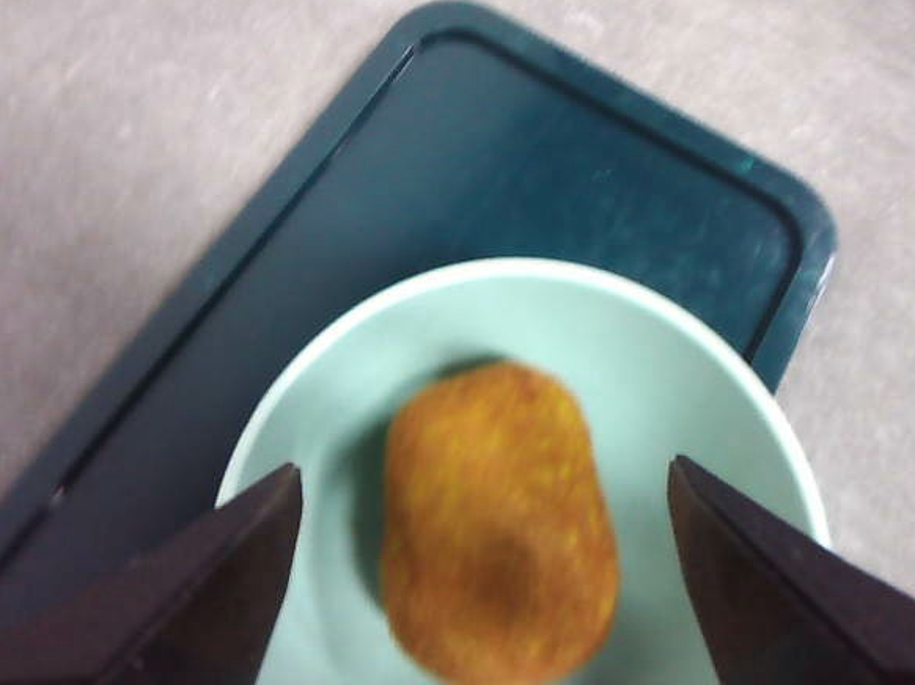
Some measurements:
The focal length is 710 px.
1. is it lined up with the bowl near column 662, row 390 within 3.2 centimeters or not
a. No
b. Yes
a
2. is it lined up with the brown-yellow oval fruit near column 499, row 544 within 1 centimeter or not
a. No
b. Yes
a
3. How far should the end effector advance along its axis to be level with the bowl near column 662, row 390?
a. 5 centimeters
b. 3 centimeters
a
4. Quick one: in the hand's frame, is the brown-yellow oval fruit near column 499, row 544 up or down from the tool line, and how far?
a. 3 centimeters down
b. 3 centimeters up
a
